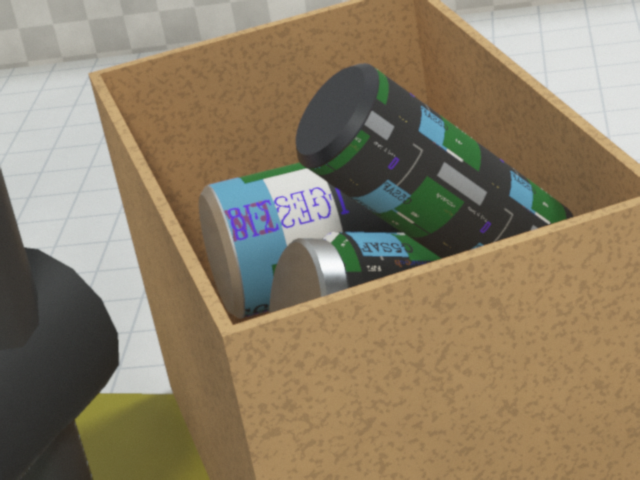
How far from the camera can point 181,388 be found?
873 mm

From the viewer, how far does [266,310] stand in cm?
80.7

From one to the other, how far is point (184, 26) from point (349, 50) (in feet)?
1.876

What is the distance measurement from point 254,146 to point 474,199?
0.841ft

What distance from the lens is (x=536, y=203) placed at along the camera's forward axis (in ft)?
2.247

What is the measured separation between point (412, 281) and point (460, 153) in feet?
0.257

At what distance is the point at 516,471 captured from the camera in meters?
0.675

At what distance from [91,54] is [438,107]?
24.97 inches

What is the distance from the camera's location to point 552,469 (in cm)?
68.1

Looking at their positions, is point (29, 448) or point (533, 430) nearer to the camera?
point (29, 448)

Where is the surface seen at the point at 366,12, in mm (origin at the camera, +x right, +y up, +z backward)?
(27, 132, -878)

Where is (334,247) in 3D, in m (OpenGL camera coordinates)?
(0.007, -0.004, -0.719)

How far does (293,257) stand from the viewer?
2.405 ft

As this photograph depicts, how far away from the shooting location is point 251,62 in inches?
34.24

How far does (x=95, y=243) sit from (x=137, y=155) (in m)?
0.403

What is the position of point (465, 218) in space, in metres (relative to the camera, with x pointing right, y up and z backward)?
(0.064, 0.009, -0.666)

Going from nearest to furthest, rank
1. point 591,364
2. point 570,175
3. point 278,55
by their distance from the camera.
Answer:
point 591,364 → point 570,175 → point 278,55

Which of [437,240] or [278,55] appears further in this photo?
[278,55]

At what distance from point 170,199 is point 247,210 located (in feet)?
0.396

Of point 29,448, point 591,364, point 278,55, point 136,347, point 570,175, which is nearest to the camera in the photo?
point 29,448

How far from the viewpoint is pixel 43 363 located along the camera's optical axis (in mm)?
614

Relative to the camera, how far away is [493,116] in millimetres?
809

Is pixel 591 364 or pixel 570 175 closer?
pixel 591 364
